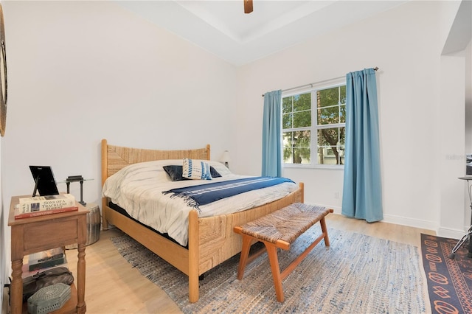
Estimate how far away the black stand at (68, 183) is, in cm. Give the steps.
Opposite edges: (81, 175), (81, 204)
True size ≈ 33.0 cm
Size in the image = 204 − 175 = 29 px
Focal length ≈ 210 px
Depth = focal length × true size / size in the image = 210 × 33.0 / 29 = 239.0 cm
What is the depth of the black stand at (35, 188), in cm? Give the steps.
Opposite edges: (37, 176), (33, 197)
True size ≈ 13.5 cm
Size in the image = √((37 − 33)² + (197 − 176)²) = 21 px
Depth = focal length × true size / size in the image = 210 × 13.5 / 21 = 135.0 cm
